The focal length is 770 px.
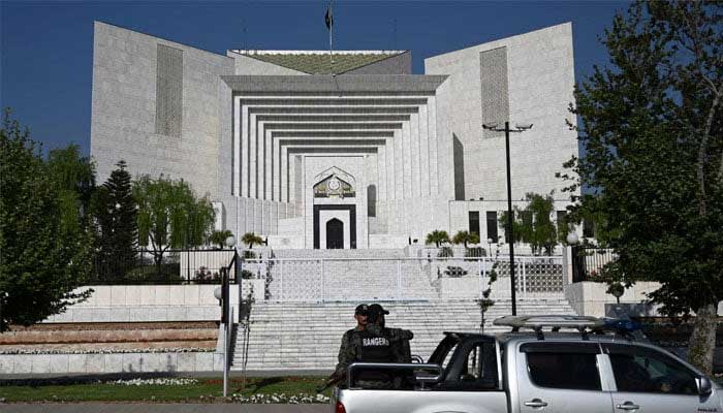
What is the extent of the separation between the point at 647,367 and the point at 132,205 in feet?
142

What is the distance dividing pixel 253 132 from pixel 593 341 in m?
47.8

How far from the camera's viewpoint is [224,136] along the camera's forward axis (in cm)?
5234

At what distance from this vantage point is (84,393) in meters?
13.9

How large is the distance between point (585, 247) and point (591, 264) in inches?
282

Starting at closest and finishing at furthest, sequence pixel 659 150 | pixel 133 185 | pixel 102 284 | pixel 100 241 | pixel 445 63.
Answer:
pixel 659 150 < pixel 102 284 < pixel 100 241 < pixel 133 185 < pixel 445 63

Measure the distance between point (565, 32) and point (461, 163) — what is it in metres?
12.6

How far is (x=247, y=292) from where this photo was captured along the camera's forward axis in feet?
80.8

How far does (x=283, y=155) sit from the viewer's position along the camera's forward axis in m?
56.6

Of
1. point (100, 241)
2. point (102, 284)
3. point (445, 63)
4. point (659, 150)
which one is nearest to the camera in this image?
point (659, 150)

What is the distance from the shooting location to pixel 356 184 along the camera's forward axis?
2147 inches

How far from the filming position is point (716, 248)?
1451cm

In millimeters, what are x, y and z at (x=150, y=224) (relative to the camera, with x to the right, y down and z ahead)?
(-13057, 1117, 47750)

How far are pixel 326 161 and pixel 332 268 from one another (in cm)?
2949

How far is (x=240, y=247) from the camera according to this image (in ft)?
98.9

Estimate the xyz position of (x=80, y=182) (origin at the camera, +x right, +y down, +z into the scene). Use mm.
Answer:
(-18287, -1577, 50188)

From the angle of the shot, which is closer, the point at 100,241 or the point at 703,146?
the point at 703,146

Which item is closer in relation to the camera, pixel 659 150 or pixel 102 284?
pixel 659 150

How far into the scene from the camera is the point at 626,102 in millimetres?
18062

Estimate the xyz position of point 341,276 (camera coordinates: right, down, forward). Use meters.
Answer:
(-0.72, 2.48, 27.47)

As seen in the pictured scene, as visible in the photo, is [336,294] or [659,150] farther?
[336,294]

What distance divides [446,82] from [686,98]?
35.9 meters

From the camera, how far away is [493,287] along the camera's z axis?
84.5 ft
